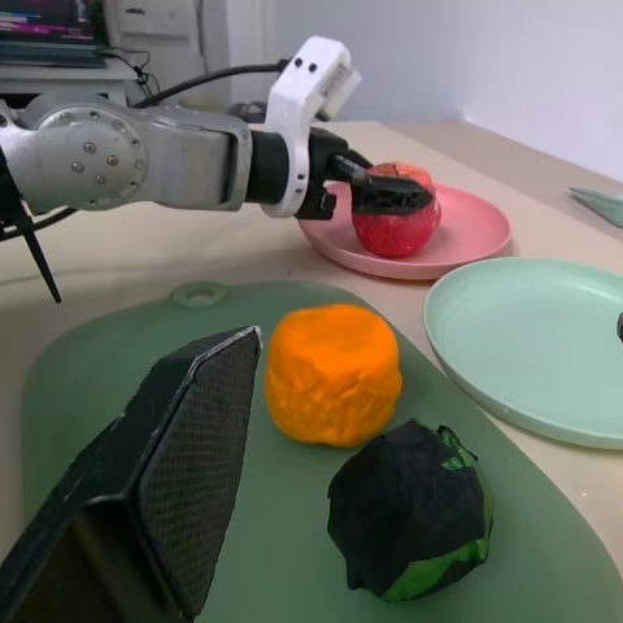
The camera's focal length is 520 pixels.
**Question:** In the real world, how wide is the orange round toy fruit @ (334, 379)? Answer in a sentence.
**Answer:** From the image, the width of the orange round toy fruit @ (334, 379) is estimated at 63 millimetres.

